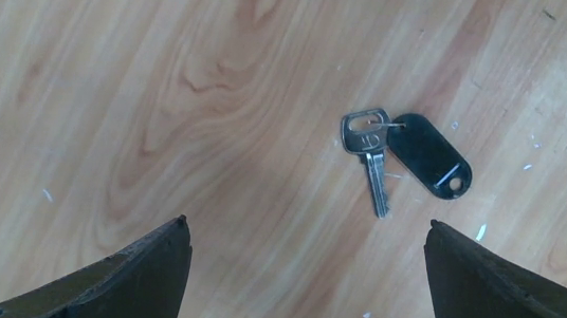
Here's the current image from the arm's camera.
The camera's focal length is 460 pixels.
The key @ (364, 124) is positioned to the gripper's right.
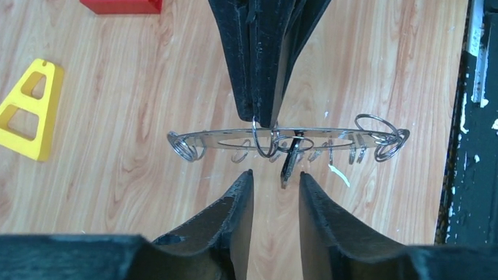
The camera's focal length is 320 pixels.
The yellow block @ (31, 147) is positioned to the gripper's left.
